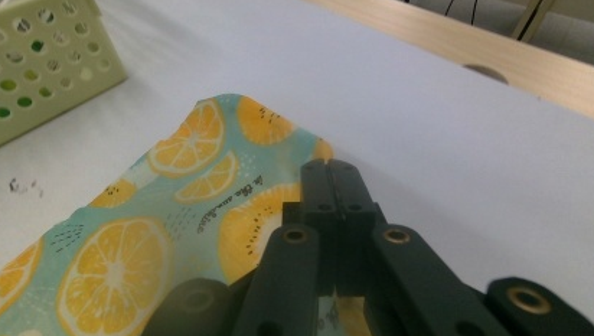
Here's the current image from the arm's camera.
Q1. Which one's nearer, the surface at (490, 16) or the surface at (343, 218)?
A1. The surface at (343, 218)

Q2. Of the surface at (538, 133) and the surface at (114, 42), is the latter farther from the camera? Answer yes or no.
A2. Yes

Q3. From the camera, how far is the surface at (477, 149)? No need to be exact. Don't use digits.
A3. Eight inches

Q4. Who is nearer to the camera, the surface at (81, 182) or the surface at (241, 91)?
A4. The surface at (81, 182)

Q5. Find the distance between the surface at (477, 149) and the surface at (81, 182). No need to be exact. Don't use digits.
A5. Ten inches

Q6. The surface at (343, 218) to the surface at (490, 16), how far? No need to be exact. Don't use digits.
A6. Sixty-seven inches

